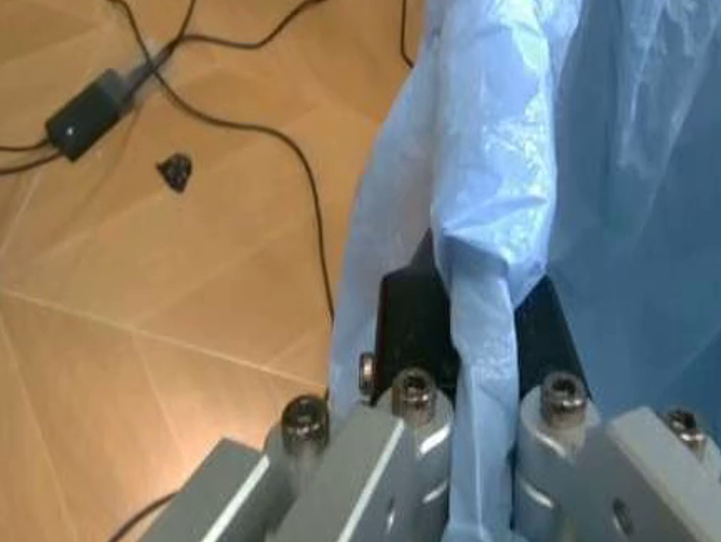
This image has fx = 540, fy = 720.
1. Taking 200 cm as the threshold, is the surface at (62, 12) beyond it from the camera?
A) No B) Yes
A
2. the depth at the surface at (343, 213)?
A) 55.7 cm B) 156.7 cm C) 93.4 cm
C
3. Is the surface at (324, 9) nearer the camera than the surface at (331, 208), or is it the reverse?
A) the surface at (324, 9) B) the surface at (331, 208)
B
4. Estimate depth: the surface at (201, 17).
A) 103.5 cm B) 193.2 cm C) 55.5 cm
A
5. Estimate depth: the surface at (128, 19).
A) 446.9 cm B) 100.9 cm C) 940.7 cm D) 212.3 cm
B
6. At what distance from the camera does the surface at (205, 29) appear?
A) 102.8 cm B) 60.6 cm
A
